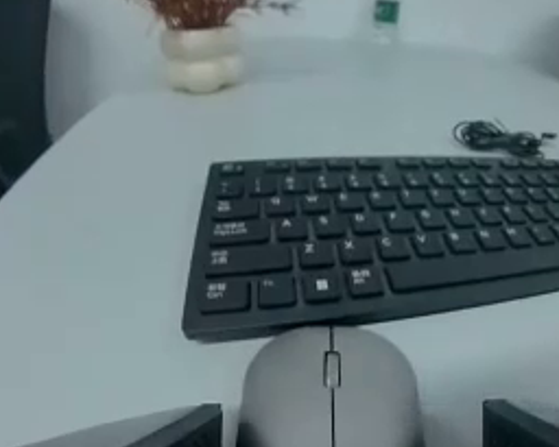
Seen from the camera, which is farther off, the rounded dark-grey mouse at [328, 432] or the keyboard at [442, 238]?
keyboard
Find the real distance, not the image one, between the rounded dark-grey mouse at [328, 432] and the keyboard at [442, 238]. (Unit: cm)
11.6
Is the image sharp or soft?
The image is somewhat soft and slightly blurry.
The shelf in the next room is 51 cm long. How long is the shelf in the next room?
51 cm
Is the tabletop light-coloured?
Yes, it's whitish.
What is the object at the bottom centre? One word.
Mouse
